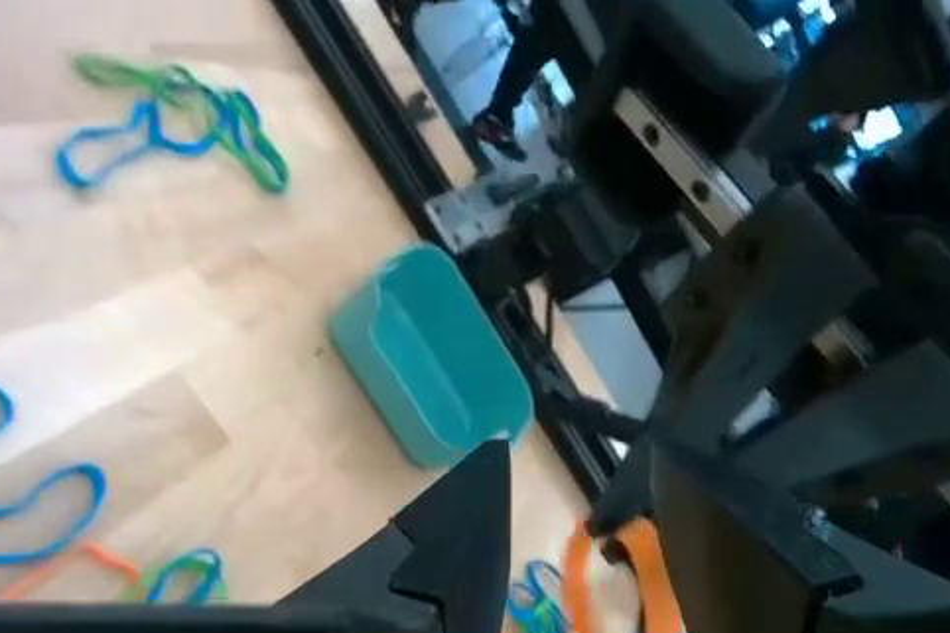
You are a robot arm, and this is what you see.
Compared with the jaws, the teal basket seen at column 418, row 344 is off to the left.
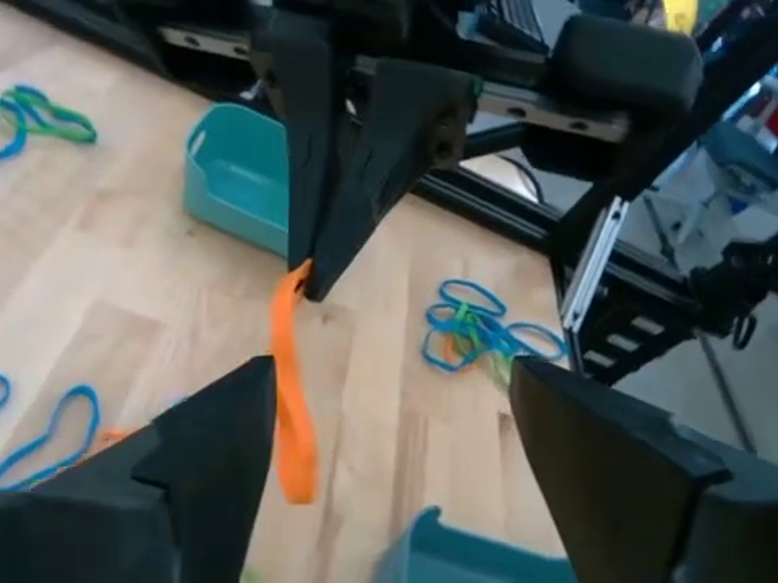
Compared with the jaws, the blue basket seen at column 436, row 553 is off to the right.
